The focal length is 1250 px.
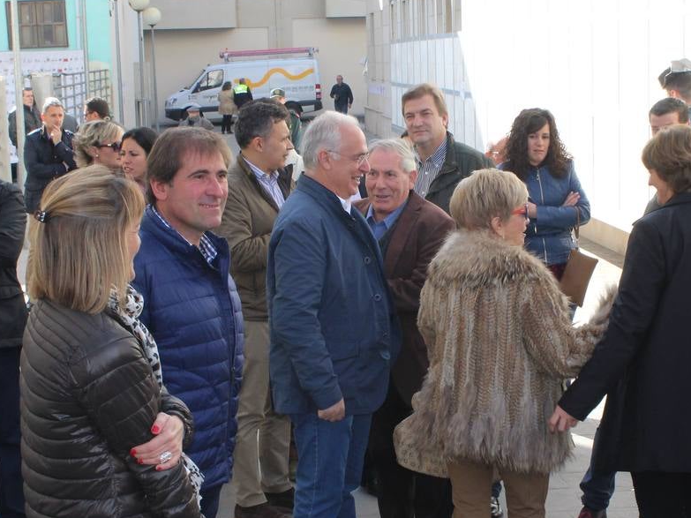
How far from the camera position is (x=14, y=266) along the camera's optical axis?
19.1ft

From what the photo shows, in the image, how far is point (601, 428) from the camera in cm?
434

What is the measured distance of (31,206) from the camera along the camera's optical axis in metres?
12.3

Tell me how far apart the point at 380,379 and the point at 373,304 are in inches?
11.4

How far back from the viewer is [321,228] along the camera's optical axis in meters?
4.57

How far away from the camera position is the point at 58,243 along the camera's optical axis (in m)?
2.95

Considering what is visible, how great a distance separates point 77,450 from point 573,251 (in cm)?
376

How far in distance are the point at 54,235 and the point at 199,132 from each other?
116 centimetres

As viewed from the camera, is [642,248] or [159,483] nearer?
[159,483]

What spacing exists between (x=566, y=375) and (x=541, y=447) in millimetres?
262

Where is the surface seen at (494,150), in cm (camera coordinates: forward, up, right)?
(737, 64, 88)

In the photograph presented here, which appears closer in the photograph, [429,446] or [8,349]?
[429,446]

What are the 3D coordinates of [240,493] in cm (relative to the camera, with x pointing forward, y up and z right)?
(609, -114, -51)

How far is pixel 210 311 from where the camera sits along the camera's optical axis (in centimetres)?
379

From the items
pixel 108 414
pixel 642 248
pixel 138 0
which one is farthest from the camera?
pixel 138 0

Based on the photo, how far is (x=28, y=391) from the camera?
2917 mm

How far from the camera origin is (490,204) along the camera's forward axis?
427cm

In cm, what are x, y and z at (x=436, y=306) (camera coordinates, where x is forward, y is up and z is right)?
(438, -17, 32)

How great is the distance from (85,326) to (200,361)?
878 mm

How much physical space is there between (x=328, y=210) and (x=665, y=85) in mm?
4057

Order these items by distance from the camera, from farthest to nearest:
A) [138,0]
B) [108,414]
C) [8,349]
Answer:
[138,0]
[8,349]
[108,414]

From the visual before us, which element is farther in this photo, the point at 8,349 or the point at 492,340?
the point at 8,349

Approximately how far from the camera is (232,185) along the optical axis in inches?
232
